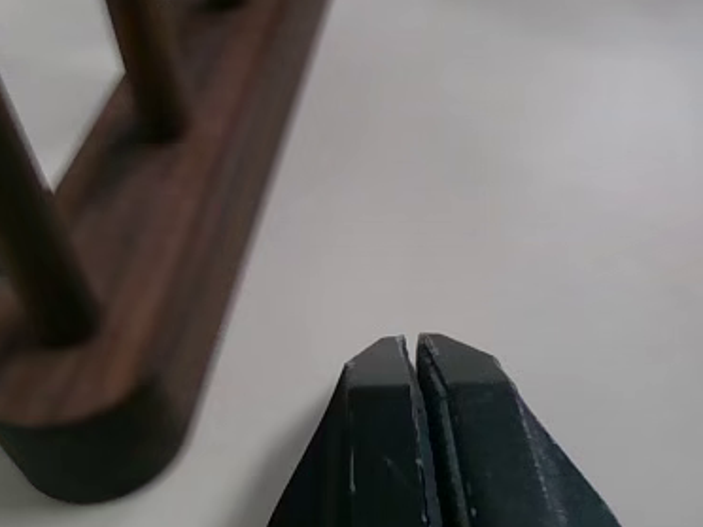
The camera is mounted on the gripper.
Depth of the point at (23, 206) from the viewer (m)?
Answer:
Roughly 0.078 m
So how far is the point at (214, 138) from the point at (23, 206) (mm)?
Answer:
Roughly 42 mm
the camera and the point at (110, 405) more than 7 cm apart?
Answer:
Yes
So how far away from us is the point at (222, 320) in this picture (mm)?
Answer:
Roughly 117 mm
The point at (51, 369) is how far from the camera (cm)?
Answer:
Roughly 8.7 cm
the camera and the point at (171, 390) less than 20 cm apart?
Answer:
Yes
